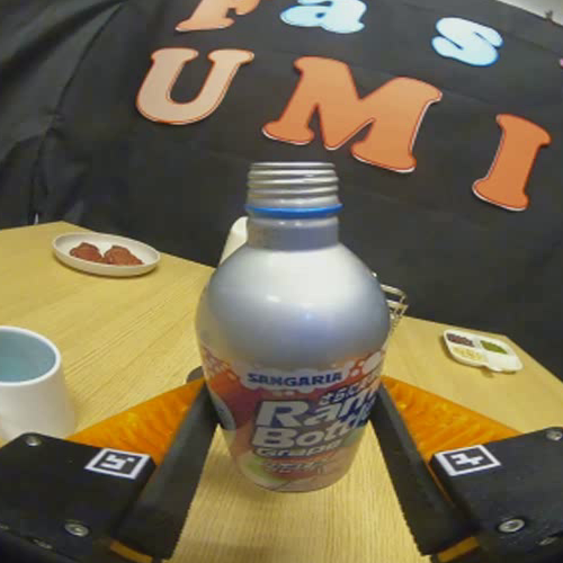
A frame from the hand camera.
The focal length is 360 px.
If you walked around to the far side and faced the camera, would the bottle near 295,322 be on your right or left relative to the white cup near 5,356?
A. right
B. left
Answer: B
To stack the white cup near 5,356 on top of the bottle near 295,322, which way across the picture must the white cup near 5,356 be moved, left or right?
A. right
B. left
Answer: A
Moving at the same steady speed straight from the camera, which could the gripper reach first, the bottle near 295,322 or the white cup near 5,356?
A. the white cup
B. the bottle
Answer: B
Making a collage where they overlap and the real depth order is kept, which of the bottle near 295,322 or the white cup near 5,356 goes behind?
A. the bottle
B. the white cup
Answer: B
